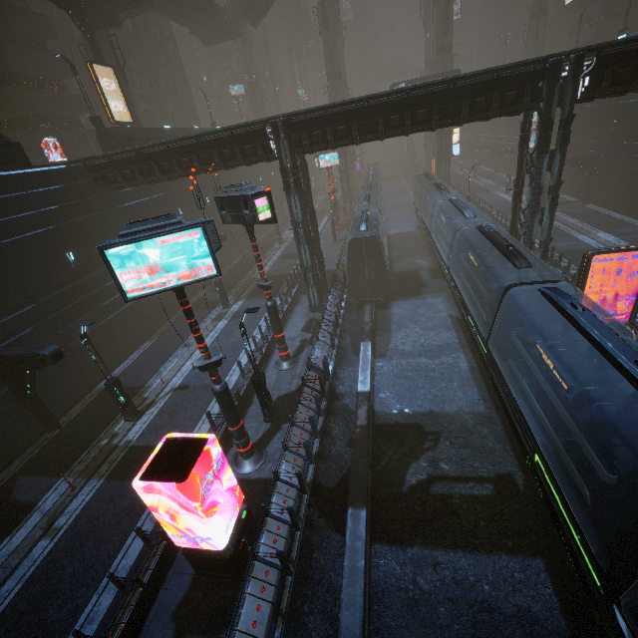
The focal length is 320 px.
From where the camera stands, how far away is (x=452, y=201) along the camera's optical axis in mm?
23562

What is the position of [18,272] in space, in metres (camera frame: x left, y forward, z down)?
(15.07, 16.00, -2.33)

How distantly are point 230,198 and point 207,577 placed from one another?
13538mm

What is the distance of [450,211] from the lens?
26.0 metres

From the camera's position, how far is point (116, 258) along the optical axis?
313 inches

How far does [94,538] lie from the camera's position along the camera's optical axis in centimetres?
1116

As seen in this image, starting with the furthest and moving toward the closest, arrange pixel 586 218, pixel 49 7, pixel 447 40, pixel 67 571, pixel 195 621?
pixel 447 40
pixel 49 7
pixel 586 218
pixel 67 571
pixel 195 621

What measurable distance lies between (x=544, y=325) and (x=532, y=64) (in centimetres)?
1338

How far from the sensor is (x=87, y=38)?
25109 mm

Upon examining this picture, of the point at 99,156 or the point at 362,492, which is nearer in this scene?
the point at 362,492

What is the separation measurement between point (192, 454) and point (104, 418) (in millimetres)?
12084

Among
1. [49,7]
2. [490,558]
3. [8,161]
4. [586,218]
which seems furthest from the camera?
[49,7]

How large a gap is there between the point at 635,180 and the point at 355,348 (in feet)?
97.1

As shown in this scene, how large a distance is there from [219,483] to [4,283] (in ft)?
46.9

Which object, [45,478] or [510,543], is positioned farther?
[45,478]

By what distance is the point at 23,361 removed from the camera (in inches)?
550

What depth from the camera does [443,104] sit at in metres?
16.0

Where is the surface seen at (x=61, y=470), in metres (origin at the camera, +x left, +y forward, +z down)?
(11.46, 14.19, 6.72)

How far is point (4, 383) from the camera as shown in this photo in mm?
14930

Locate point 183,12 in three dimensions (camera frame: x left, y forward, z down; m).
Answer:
(15.72, 37.12, -35.67)

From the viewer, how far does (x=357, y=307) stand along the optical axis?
24.5 m

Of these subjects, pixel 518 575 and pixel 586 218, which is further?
pixel 586 218

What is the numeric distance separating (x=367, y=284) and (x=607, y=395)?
1540 cm
